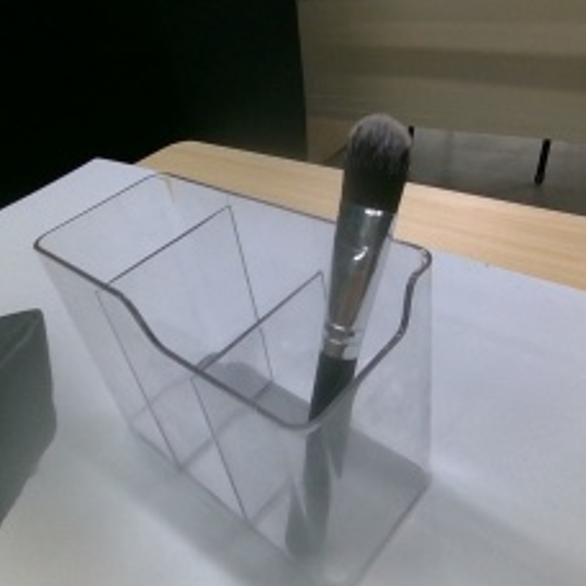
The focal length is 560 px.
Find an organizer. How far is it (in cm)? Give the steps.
Location: (186, 268)
Opposite edges: (108, 198), (428, 464)
Size in the image = √((428 − 108)² + (464 − 198)²) = 416 px
True size ≈ 15.2 cm
Distance from the camera = focal length × true size / size in the image = 560 × 15.2 / 416 = 20.5 cm
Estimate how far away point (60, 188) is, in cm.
49.4
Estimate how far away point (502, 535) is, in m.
0.186
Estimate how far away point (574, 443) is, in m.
0.207
